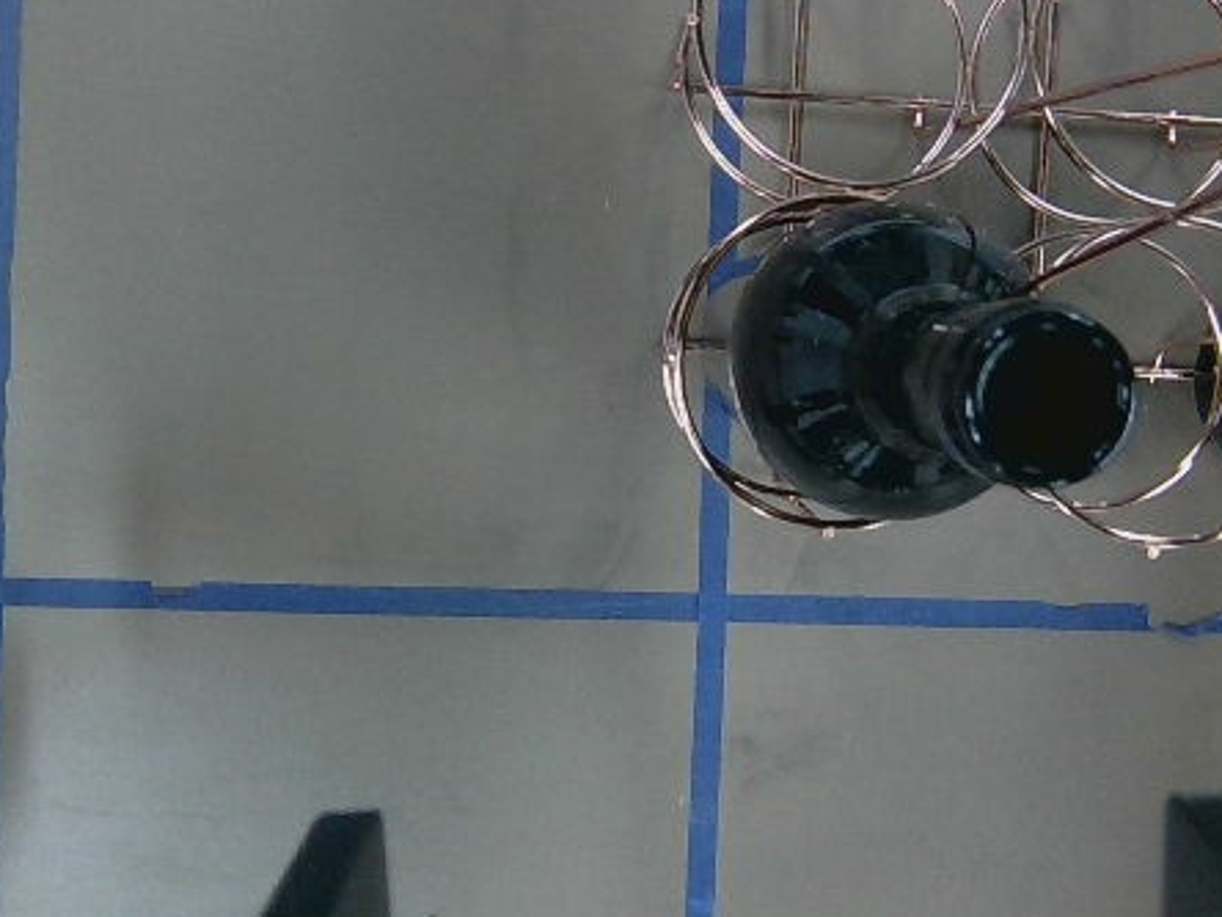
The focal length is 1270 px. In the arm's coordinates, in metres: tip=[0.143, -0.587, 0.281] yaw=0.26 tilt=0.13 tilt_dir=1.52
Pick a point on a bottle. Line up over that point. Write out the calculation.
Bottle: pixel (906, 381)
Spot straight below the gripper: (678, 557)
Error right in the picture: about 0.032 m
Error up in the picture: about 0.057 m
Picture right, in the arm's axes = (cos(yaw), sin(yaw)) = (cos(0.26), sin(0.26)) = (0.966, 0.257)
Picture up, in the arm's axes = (-sin(yaw), cos(yaw)) = (-0.257, 0.966)
Move = error right * picture right + error up * picture up = 0.032 * (0.966, 0.257) + 0.057 * (-0.257, 0.966) = (0.016, 0.063) m
New position = tip + move = (0.143, -0.587) + (0.016, 0.063) = (0.159, -0.524) m
Length of the move = sqrt(0.016^2 + 0.063^2) = 0.065 m
Lined up already (within 0.02 m)? 0.065 >= 0.02, so no
